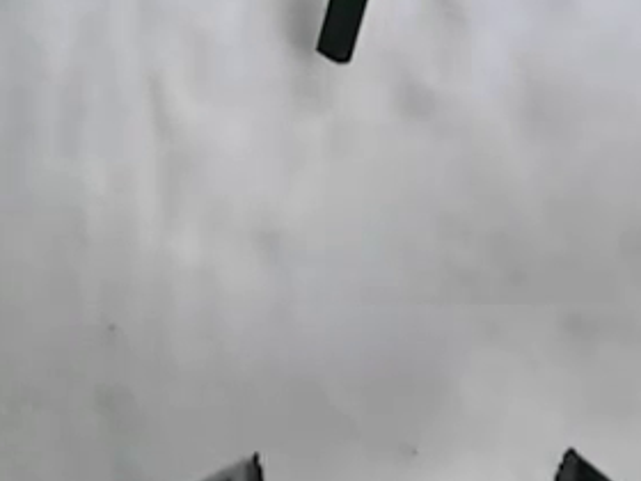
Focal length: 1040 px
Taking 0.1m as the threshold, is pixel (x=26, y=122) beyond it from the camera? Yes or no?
Yes

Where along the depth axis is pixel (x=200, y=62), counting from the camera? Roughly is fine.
Approx. 0.14m

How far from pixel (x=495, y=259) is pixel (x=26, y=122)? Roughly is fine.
Approx. 0.06m

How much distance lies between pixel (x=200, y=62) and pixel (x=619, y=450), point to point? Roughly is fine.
Approx. 0.07m

